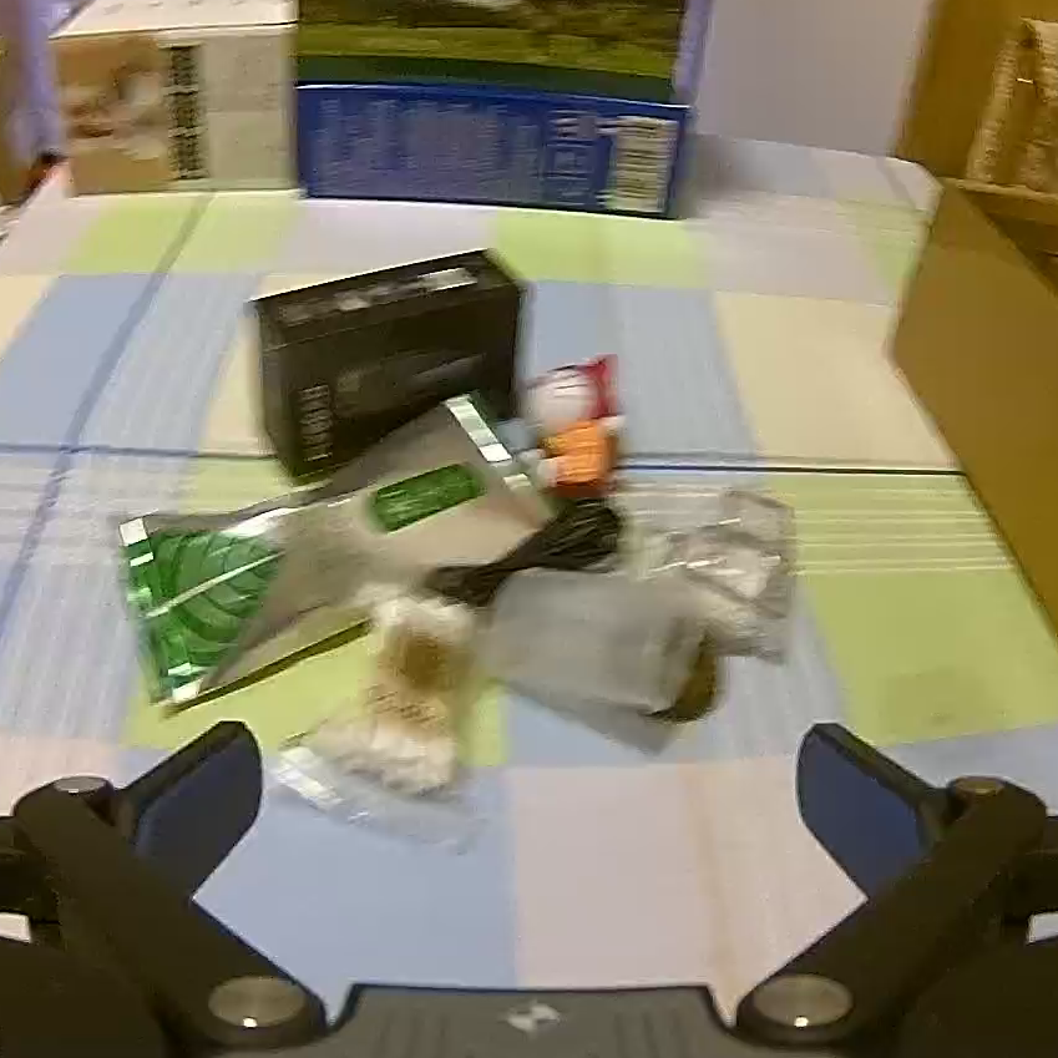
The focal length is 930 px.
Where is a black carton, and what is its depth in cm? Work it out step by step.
Location: (390, 357)
Opposite edges: (259, 395), (520, 337)
Span in pixels = √((520 − 259)² + (395 − 337)²) = 267 px
Physical span ≈ 13.0 cm
Depth = focal length × physical span ÷ span in pixels = 930 × 13.0 ÷ 267 = 45.3 cm
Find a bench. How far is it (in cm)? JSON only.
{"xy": [808, 369], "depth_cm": 55.6}
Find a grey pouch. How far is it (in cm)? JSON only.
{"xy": [596, 656], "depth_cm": 35.0}
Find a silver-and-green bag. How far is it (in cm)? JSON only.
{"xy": [309, 568], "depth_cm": 36.3}
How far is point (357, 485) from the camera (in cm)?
38.6
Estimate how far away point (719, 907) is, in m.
0.306
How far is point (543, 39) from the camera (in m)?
0.577
